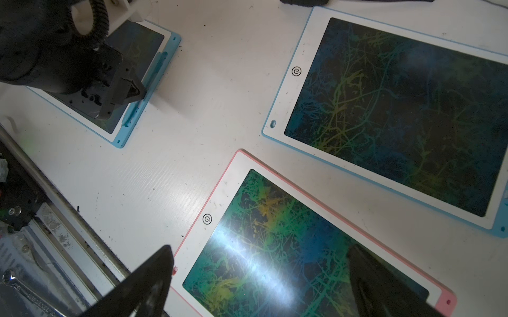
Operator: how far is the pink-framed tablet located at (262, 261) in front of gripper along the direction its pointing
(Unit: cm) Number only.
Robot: 7.7
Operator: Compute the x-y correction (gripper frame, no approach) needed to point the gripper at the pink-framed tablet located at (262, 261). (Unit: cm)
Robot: 0.7 to the right, then 11.4 down
